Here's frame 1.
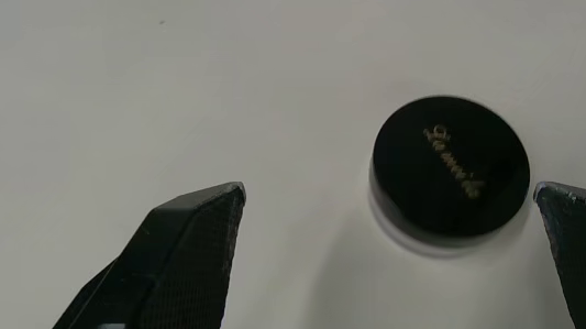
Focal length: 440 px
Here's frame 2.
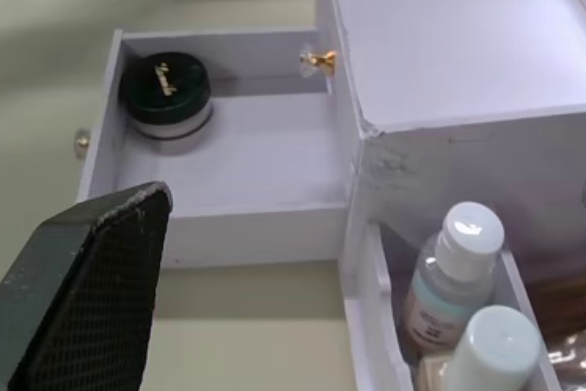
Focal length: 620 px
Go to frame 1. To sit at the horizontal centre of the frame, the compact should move left.
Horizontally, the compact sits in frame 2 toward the left.
